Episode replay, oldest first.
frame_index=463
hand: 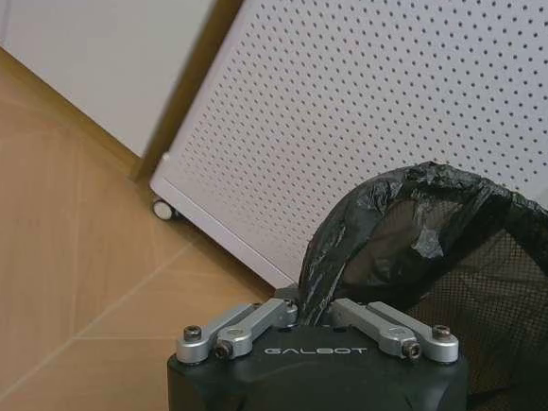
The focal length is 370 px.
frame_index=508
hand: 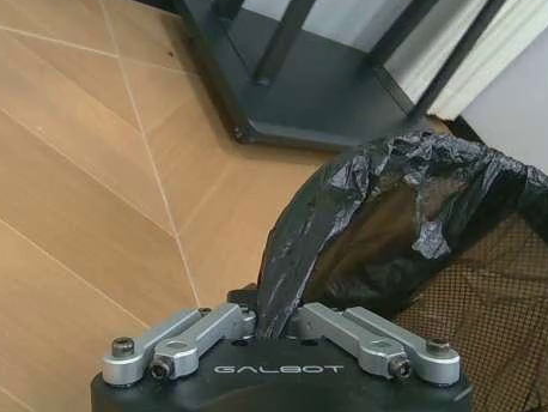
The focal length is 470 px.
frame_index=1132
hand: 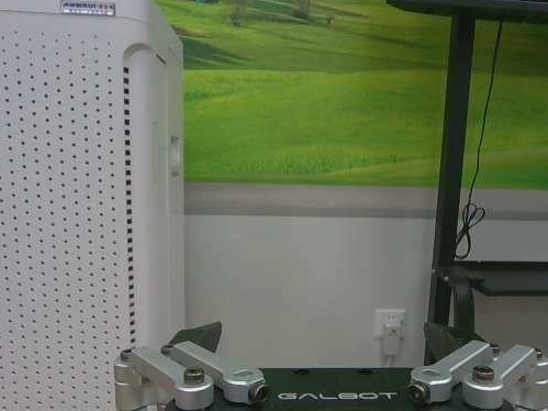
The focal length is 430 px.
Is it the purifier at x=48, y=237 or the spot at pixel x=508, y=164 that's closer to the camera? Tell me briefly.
The purifier at x=48, y=237, I think.

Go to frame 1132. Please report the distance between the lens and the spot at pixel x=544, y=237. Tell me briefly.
45.8 inches from the camera.

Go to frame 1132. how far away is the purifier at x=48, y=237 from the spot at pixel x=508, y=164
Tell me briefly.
Approximately 43.1 inches.

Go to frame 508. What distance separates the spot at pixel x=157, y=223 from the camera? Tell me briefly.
Close to 24.9 inches.

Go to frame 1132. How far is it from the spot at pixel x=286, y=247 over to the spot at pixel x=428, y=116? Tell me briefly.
It's about 20.3 inches.

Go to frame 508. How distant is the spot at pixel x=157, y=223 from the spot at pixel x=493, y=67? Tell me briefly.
My estimate is 50.9 inches.

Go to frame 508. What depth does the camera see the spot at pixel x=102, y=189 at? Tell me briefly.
Approximately 24.2 inches.

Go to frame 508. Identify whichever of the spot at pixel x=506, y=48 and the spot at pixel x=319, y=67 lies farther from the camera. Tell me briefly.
the spot at pixel x=506, y=48

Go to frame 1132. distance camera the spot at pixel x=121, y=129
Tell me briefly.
It's roughly 24.5 inches from the lens.

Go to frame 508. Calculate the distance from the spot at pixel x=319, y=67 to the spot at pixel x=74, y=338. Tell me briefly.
Roughly 33.8 inches.

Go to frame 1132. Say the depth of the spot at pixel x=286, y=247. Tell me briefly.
About 46.2 inches.

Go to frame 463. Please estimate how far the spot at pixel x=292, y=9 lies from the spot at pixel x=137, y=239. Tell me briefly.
About 19.2 inches apart.

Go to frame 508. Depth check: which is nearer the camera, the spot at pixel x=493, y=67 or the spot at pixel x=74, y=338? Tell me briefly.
I'd say the spot at pixel x=74, y=338.

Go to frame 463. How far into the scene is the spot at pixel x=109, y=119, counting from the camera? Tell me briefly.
It's about 30.6 inches away.

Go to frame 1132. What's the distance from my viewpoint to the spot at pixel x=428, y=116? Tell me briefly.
Close to 44.6 inches.

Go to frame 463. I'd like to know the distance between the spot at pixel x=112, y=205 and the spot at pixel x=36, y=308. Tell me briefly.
It's about 10.3 inches.

